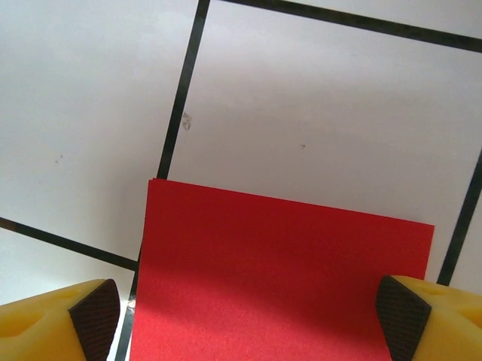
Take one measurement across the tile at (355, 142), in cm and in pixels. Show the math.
Physical size ≈ 9.4 cm
Edge pixels: (188, 100), (471, 171)
Size in pixels = √((471 - 188)² + (171 - 100)²) = 292 px
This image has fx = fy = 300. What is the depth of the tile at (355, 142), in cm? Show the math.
Distance from the camera = focal length · physical size / size in pixels = 300 · 9.4 / 292 = 9.7 cm
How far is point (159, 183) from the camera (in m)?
0.11
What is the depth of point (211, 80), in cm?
10.1
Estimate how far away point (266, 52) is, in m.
0.10
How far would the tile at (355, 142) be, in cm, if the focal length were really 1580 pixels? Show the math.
Distance from the camera = focal length · physical size / size in pixels = 1580 · 9.4 / 292 = 50.9 cm
